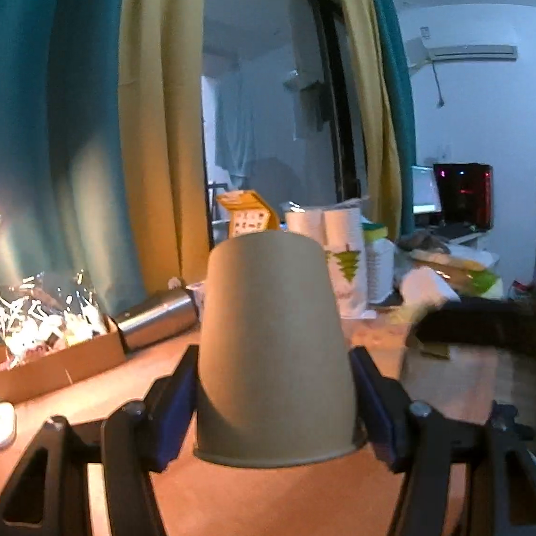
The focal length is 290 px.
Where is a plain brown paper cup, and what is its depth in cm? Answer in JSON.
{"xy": [277, 352], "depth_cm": 8.7}
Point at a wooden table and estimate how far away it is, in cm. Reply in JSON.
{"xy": [258, 517], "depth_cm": 18.7}
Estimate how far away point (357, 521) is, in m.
0.17
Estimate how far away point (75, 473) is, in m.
0.05
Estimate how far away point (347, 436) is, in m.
0.08
